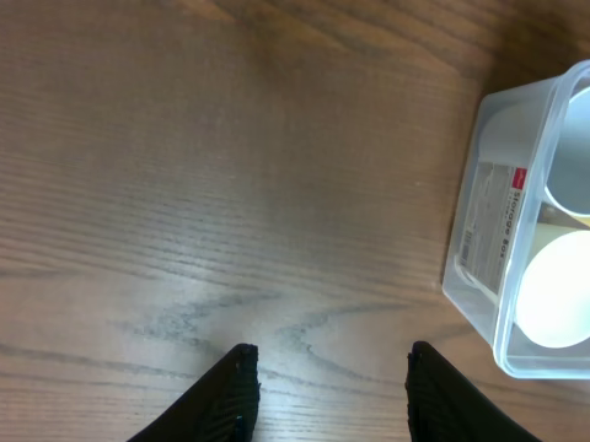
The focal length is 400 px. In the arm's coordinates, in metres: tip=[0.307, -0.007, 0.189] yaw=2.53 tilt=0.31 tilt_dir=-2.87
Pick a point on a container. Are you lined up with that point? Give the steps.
Container: at (486, 243)
Spot straight below the gripper: (267, 209)
Offset right in the picture ≈ 0.138 m
Offset up in the picture ≈ -0.016 m
Picture right, in the arm's axes = (cos(yaw), sin(yaw)) = (cos(2.53), sin(2.53)) = (-0.819, 0.574)
Picture up, in the arm's axes = (-sin(yaw), cos(yaw)) = (-0.574, -0.819)
Move = offset right * picture right + offset up * picture up = 0.138 * (-0.819, 0.574) + (-0.016) * (-0.574, -0.819) = (-0.104, 0.092) m
Goal = tip + move = (0.307, -0.007) + (-0.104, 0.092) = (0.203, 0.085) m
Distance to move = sqrt((-0.104)^2 + 0.092^2) = 0.139 m
Lined up (within 0.02 m)? 0.139 >= 0.02, so no
